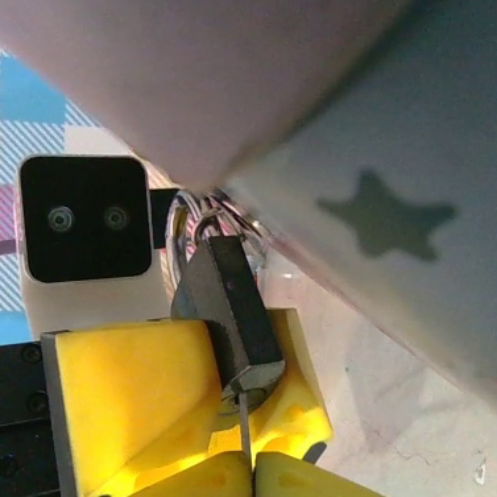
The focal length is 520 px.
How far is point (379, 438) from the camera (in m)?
0.280
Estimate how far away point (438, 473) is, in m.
0.222
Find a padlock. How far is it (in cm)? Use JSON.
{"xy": [232, 314], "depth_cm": 9.0}
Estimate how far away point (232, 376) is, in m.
0.089
